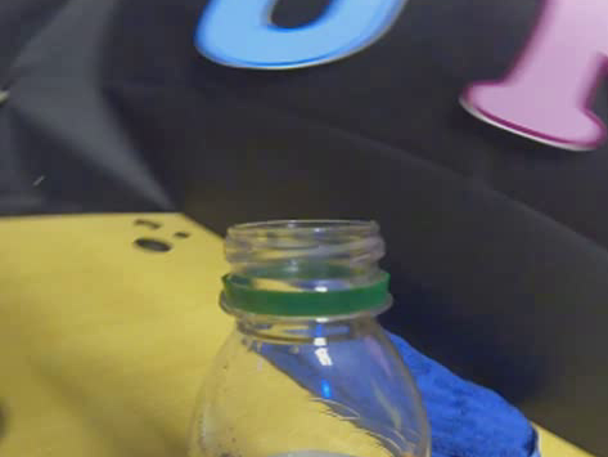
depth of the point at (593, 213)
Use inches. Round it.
12 inches
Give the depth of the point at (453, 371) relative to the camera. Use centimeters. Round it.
42 centimeters
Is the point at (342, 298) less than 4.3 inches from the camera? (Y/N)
Y
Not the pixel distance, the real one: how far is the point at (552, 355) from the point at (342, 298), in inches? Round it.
15 inches
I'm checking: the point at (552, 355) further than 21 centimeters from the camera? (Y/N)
Y
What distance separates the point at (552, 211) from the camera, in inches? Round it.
13 inches
